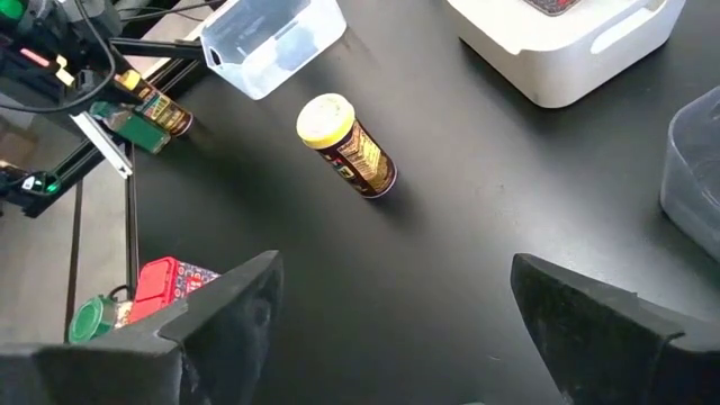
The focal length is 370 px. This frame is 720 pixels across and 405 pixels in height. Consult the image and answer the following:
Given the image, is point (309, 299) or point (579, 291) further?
point (309, 299)

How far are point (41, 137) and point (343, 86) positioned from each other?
3896mm

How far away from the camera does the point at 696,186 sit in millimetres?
202

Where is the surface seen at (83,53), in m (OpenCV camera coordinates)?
(-0.360, -0.195, 0.460)

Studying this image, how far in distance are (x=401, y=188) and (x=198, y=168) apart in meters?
0.348

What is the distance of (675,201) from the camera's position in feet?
0.774

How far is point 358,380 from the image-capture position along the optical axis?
308 millimetres

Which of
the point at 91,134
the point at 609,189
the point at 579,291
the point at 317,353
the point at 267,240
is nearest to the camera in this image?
the point at 579,291

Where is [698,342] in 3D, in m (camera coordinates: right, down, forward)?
(0.053, 0.022, 0.058)

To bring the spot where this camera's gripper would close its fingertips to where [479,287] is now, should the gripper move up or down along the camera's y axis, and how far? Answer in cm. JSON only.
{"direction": "down", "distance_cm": 4.8}

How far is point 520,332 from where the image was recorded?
270 millimetres

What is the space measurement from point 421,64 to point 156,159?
478 mm

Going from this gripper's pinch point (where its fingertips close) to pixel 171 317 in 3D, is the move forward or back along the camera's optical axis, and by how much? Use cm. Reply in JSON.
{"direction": "back", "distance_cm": 4.4}

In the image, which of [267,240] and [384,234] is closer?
[384,234]

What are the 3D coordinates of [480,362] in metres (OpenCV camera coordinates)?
(0.087, 0.118, 0.274)

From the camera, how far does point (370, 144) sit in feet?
1.105

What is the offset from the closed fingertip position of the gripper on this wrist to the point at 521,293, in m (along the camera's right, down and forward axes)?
(0.033, 0.006, -0.007)

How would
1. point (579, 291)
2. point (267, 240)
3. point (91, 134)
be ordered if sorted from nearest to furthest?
point (579, 291)
point (267, 240)
point (91, 134)

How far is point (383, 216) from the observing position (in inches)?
14.50

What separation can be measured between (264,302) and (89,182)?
812 mm

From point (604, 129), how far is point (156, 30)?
97.5 centimetres

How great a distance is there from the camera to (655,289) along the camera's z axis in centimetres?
24.5

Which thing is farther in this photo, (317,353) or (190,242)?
(190,242)

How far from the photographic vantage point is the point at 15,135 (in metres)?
3.202

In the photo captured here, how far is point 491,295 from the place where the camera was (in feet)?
0.954

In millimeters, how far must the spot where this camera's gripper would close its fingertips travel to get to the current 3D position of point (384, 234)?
250

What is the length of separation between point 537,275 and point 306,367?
11.51 inches
